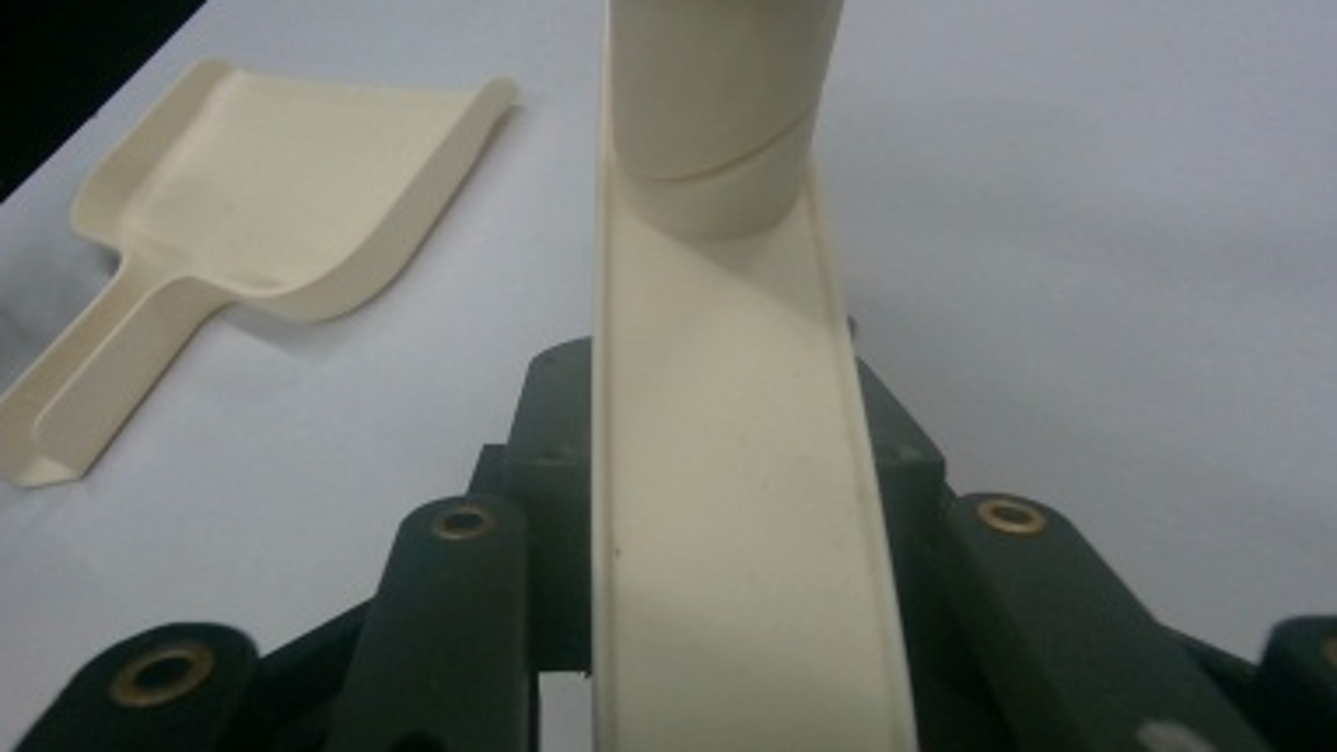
> Distance from camera: which is greater, the handle at (40,435) or the cream dustpan at (267,194)?
The cream dustpan.
> how long is the handle at (40,435)
8.5 cm.
> Next, the distance between the handle at (40,435) and the cream dustpan at (267,194).
11.2 cm.
